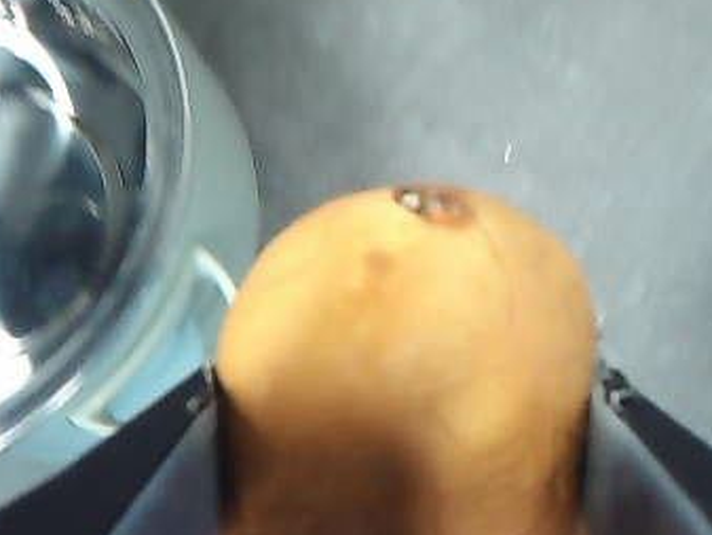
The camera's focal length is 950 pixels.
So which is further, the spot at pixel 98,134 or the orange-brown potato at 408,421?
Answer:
The spot at pixel 98,134
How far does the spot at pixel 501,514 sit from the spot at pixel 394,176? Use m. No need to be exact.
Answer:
0.36 m
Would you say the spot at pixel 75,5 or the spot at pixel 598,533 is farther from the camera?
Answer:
The spot at pixel 75,5
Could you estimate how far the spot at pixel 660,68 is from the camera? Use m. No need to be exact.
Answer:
0.46 m
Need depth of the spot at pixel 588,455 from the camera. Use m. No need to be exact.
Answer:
0.12 m
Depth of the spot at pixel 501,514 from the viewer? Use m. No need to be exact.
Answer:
0.11 m
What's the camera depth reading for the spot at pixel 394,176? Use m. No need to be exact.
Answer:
0.46 m
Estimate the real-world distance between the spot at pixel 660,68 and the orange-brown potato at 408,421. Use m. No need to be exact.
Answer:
0.40 m
